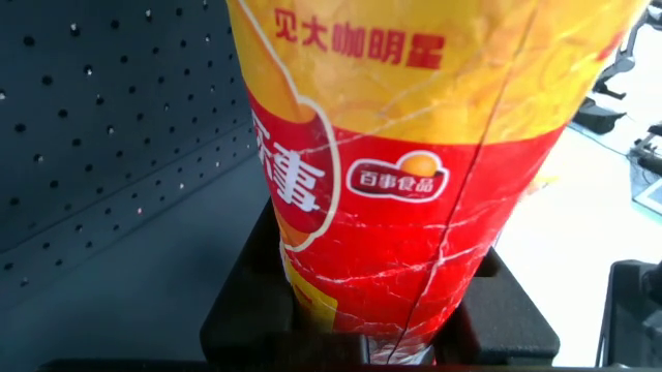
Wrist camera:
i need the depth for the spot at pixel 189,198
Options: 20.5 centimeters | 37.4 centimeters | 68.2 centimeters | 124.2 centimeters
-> 37.4 centimeters
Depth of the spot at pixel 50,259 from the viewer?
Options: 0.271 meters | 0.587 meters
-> 0.271 meters
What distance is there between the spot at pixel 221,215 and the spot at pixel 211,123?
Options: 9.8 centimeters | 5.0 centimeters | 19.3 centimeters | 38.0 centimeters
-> 9.8 centimeters
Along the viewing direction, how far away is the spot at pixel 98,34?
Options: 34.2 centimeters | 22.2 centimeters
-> 22.2 centimeters
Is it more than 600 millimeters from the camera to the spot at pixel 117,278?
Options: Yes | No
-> No
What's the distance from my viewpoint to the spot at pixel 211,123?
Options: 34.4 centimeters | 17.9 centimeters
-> 34.4 centimeters
